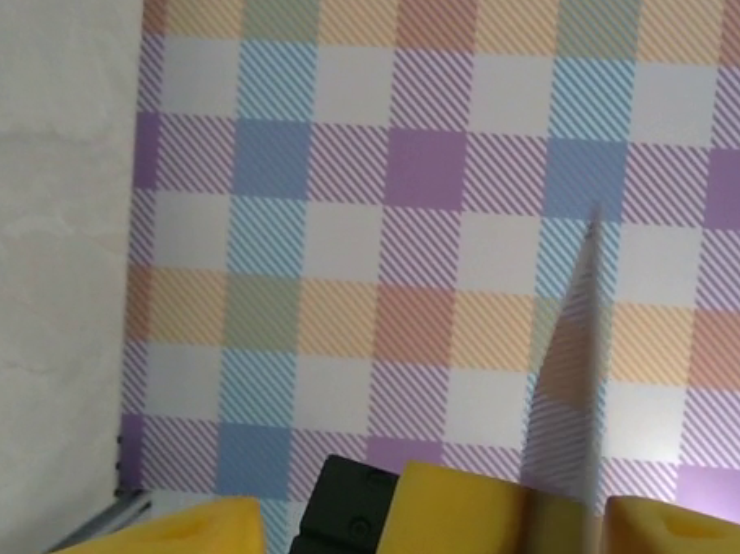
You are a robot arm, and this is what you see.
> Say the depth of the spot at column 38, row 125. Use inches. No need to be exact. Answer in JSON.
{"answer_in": 21}
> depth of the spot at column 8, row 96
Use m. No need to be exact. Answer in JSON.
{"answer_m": 0.49}
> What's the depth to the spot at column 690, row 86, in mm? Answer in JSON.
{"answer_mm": 672}
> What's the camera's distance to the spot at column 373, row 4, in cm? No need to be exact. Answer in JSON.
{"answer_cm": 72}
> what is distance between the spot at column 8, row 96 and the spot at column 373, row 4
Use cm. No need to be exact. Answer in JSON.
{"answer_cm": 39}
